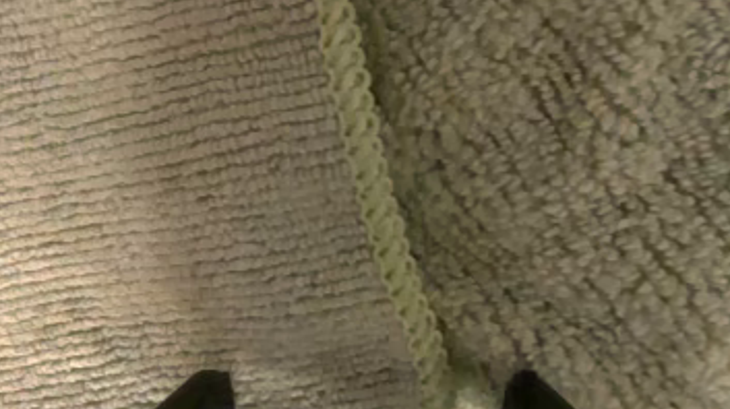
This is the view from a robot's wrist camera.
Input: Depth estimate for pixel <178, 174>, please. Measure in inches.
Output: 3.7 inches
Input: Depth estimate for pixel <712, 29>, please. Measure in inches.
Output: 3.0 inches
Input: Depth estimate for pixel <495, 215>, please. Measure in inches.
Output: 3.4 inches
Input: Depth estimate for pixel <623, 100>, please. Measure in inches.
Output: 3.2 inches
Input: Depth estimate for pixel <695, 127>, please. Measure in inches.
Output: 3.2 inches
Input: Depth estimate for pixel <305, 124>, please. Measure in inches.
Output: 3.5 inches
